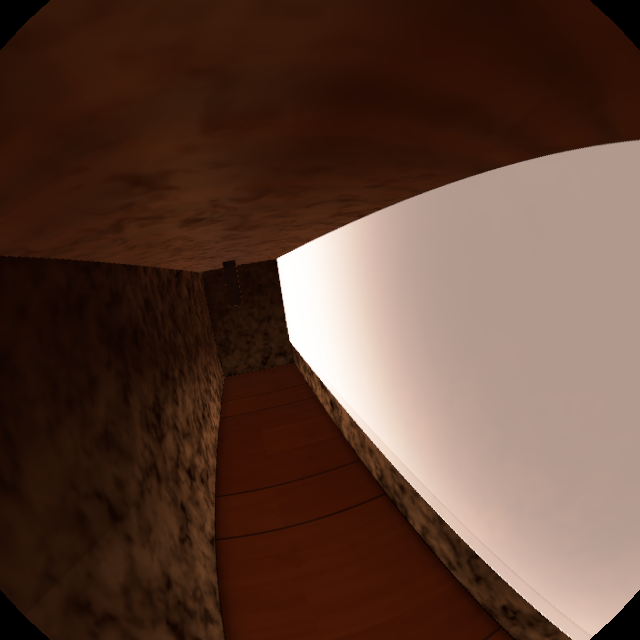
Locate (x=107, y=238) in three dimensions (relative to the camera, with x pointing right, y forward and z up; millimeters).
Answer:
(-179, 151, 69)

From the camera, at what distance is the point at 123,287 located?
303mm

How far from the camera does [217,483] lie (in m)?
0.515

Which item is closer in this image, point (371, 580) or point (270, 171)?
point (270, 171)

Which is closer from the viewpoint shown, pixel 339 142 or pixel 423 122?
pixel 423 122

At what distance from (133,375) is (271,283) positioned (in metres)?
0.962

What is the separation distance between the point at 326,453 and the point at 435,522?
1.237ft

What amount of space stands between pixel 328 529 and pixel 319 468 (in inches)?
7.43

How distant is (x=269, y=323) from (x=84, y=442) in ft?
3.639

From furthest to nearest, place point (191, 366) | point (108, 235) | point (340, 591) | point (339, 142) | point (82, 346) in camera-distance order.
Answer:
point (191, 366)
point (340, 591)
point (82, 346)
point (108, 235)
point (339, 142)

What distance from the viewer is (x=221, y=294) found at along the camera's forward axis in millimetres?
1152

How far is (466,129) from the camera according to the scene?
77mm

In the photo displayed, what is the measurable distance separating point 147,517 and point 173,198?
13.55 inches

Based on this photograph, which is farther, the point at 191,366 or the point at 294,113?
the point at 191,366

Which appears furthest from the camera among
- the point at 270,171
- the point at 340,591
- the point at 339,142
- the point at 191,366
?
the point at 191,366

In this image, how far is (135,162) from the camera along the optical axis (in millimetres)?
70

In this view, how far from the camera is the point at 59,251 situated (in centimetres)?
12.4

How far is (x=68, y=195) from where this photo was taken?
6.5 cm

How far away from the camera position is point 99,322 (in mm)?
225

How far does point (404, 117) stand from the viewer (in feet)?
0.242

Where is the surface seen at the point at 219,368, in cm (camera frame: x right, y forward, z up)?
(-48.1, 112.8, -23.2)

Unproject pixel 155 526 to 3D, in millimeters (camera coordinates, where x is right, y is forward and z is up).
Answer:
(-208, 193, -261)

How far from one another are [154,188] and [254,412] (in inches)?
34.59
